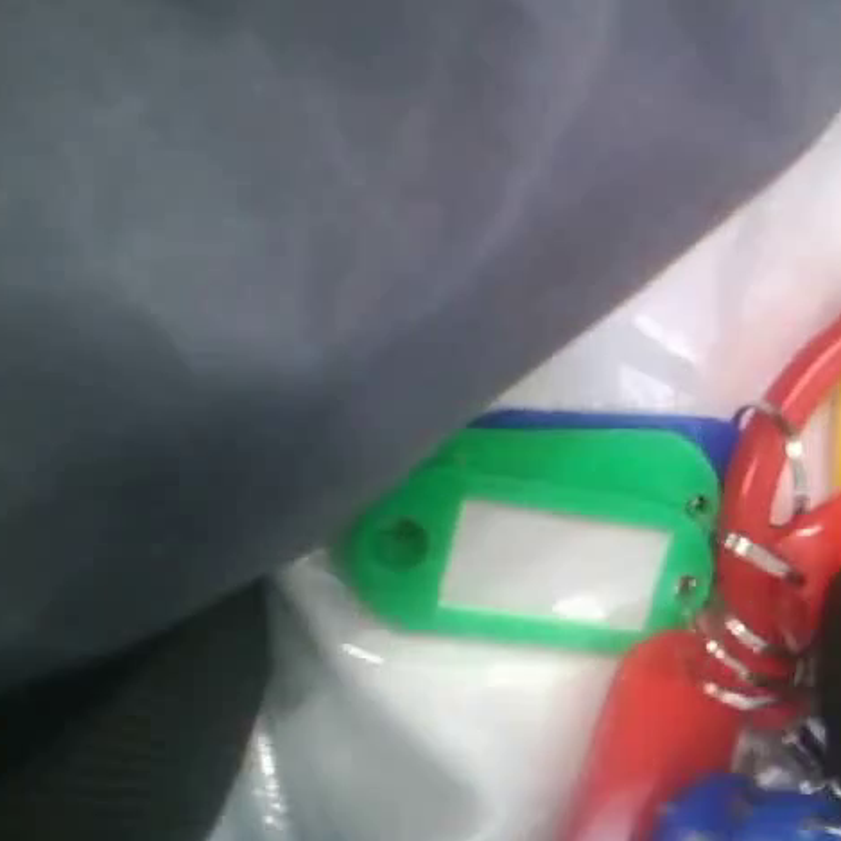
Q1. If I'm looking through this camera, how far away is the white glossy sheet @ (427, 770)? I need it in inches. Format: JSON
A1. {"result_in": 4.0}

Q2. Quick one: is the white glossy sheet @ (427, 770) leftward of the tool tip? Format: JSON
A2. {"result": true}

